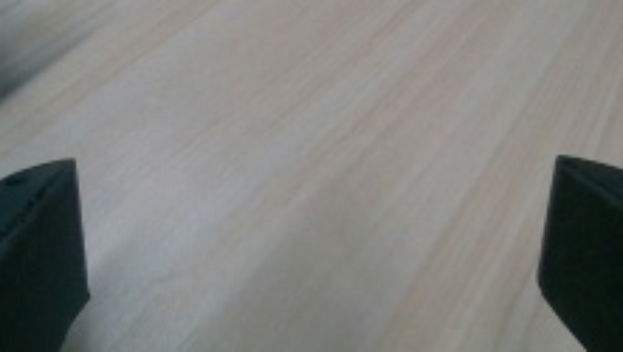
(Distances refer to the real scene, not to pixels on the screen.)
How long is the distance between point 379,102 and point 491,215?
0.040 metres

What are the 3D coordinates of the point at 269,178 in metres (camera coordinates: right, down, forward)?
(-0.010, 0.001, 0.140)

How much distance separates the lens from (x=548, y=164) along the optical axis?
0.561 feet

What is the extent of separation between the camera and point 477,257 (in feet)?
0.484

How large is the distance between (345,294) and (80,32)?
8.8 cm

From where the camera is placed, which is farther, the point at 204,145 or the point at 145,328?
the point at 204,145

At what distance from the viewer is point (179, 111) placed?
0.141m

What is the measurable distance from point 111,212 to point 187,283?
0.071 feet

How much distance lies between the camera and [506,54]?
190 millimetres

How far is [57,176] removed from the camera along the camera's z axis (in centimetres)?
8.6

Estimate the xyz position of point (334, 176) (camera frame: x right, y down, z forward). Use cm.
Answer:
(0.5, 0.0, 14.6)

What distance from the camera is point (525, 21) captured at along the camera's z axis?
0.202 metres

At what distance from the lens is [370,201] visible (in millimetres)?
146

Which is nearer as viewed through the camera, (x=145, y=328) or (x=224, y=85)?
(x=145, y=328)

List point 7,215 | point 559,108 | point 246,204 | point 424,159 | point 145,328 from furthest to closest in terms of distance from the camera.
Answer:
point 559,108
point 424,159
point 246,204
point 145,328
point 7,215

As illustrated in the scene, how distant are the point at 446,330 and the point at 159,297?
61 mm

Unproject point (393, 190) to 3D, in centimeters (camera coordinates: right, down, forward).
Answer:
(1.9, 0.3, 14.9)

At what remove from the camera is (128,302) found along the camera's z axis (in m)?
0.115

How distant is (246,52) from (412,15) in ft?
0.189

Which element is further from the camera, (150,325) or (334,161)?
(334,161)

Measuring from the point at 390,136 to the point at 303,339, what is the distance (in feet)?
0.194

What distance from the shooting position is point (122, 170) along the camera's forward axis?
129mm

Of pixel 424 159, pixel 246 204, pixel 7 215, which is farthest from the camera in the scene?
pixel 424 159
